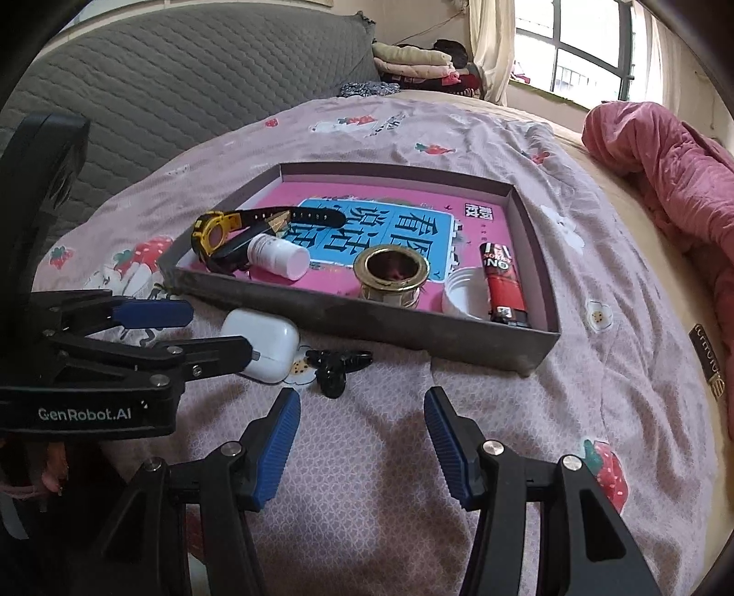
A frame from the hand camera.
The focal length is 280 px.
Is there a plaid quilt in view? Nope.
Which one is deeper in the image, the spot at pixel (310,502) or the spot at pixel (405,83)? The spot at pixel (405,83).
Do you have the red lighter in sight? Yep.
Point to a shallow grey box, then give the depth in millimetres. (367,317), 156 mm
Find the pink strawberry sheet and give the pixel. (574,390)
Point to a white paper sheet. I can't answer that: there isn't a white paper sheet in the photo.
